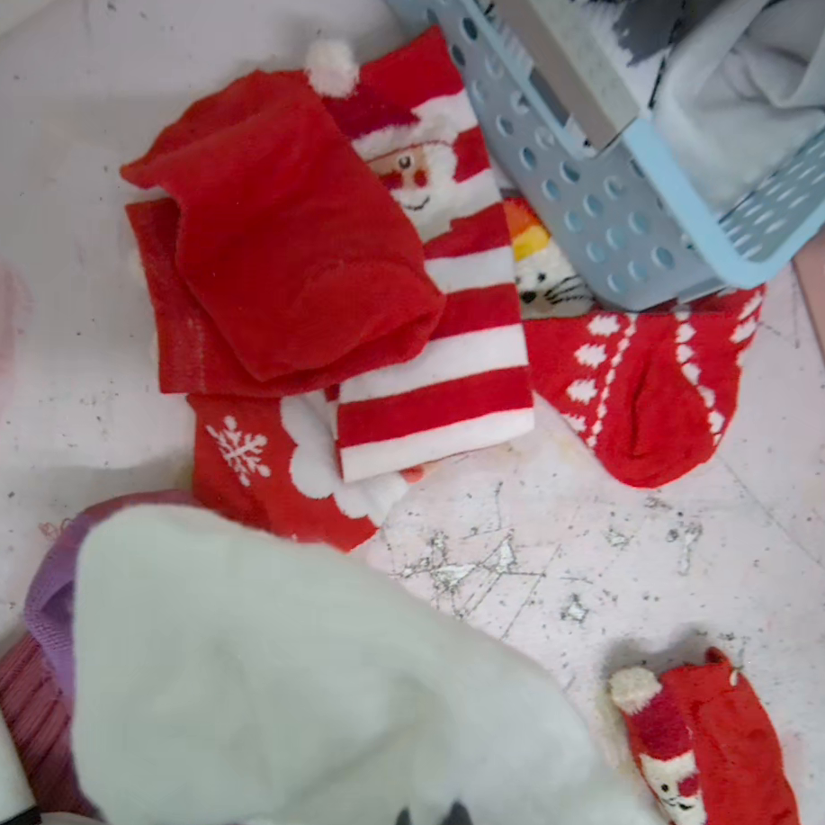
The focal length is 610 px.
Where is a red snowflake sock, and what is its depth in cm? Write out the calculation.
Position in the image: (634, 373)
Edges: (644, 314), (667, 483)
Size in pixels = √((667 − 644)² + (483 − 314)²) = 171 px
Actual size ≈ 7.4 cm
Distance from the camera = focal length × actual size ÷ size in pixels = 610 × 7.4 ÷ 171 = 26.4 cm
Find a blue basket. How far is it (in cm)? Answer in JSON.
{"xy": [622, 209], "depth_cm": 22.0}
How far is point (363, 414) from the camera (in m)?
0.226
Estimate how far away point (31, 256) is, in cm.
21.7
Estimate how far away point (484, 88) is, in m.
0.235
